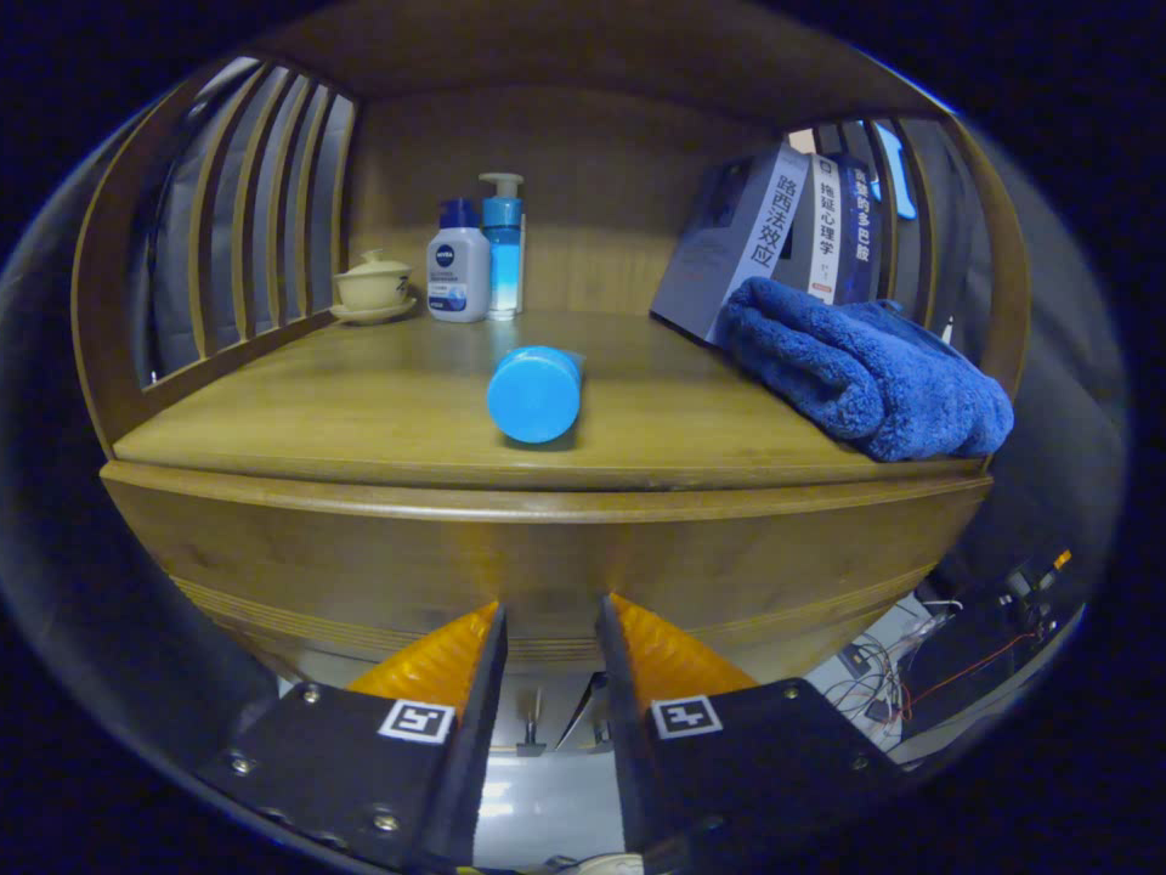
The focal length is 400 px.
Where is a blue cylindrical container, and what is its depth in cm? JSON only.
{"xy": [536, 391], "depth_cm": 12.4}
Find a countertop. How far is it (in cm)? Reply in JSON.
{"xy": [354, 413], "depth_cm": 15.3}
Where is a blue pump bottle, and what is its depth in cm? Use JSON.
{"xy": [503, 249], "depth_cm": 32.6}
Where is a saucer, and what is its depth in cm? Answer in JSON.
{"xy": [373, 314], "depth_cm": 32.0}
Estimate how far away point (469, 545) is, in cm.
12.0
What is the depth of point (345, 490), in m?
0.12
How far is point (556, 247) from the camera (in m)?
0.39
